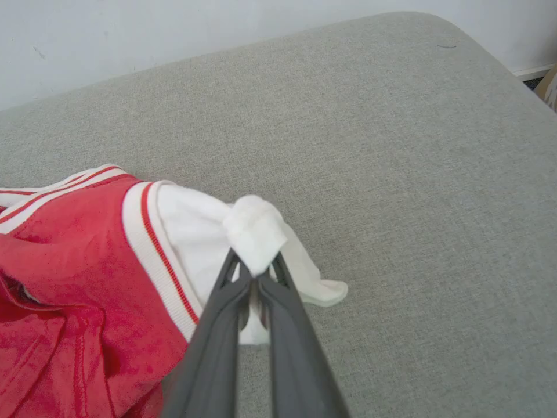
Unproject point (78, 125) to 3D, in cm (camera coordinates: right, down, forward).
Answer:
(-21.4, -8.9, 28.6)

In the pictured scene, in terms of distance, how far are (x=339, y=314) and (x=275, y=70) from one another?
0.26m

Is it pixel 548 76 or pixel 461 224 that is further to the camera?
pixel 548 76

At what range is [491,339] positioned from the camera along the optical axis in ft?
0.59

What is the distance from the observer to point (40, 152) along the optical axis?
26.5cm

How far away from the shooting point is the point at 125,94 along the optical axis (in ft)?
1.03

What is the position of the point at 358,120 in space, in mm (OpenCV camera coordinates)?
(72, -81, 270)

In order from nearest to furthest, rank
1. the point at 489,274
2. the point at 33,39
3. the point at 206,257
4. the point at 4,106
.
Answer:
the point at 206,257 < the point at 489,274 < the point at 33,39 < the point at 4,106

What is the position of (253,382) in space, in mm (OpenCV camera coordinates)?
(-15, 102, 167)

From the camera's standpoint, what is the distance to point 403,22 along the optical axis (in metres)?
0.37

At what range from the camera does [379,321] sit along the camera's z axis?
0.18 meters

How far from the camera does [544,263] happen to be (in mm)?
201

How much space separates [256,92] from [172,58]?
0.27 meters

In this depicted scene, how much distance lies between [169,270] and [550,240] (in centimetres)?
25.2

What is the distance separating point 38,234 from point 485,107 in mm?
373

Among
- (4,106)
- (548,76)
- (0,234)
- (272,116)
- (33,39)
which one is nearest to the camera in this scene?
(0,234)

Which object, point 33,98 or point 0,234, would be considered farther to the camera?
point 33,98

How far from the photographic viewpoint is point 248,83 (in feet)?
1.01

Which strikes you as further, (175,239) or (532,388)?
(532,388)

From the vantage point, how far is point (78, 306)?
15.5 centimetres

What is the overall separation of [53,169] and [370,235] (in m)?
0.28

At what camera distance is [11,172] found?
0.825 ft

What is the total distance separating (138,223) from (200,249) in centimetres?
3.1
